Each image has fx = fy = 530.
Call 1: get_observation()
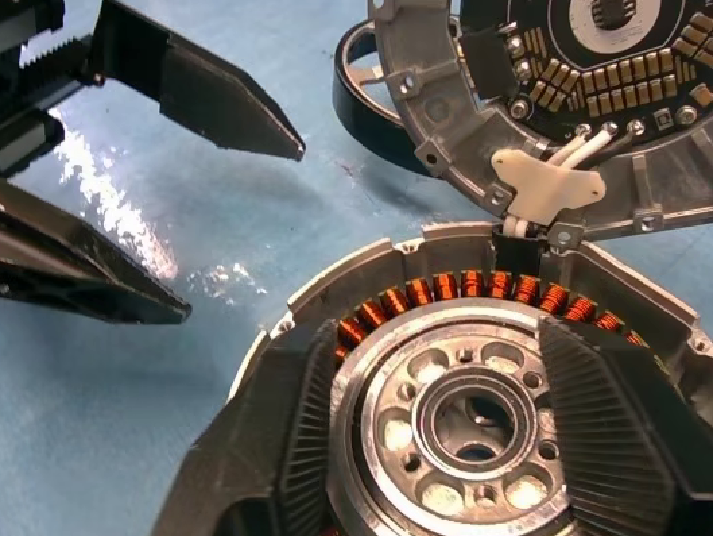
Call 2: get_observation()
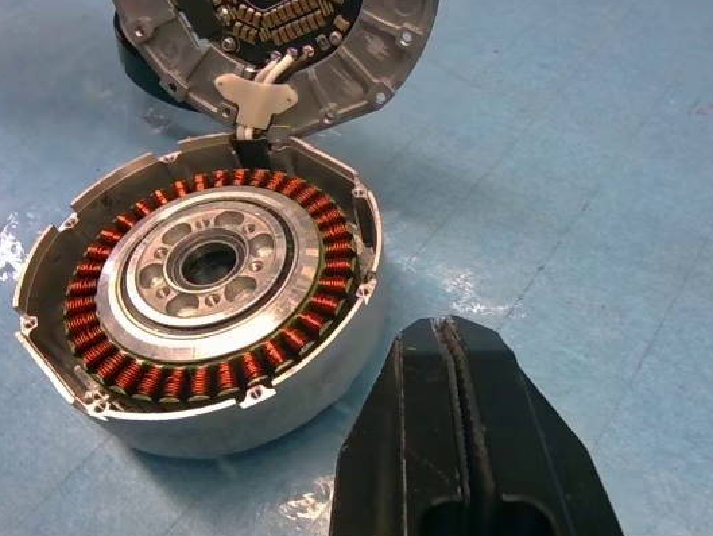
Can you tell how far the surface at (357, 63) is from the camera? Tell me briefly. The surface at (357, 63) sits about 15.8cm away.
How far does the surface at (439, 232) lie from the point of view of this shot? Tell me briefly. The camera is 18.6cm from the surface at (439, 232).
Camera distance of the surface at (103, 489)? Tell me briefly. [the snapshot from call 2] Its depth is about 14.7cm.
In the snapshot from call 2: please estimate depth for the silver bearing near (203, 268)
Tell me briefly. It's about 16.3cm away.
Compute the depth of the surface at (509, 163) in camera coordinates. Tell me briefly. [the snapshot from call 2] About 20.2cm from the camera.
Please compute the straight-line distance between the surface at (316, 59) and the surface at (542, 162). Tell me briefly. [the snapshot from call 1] They're about 18.3cm apart.
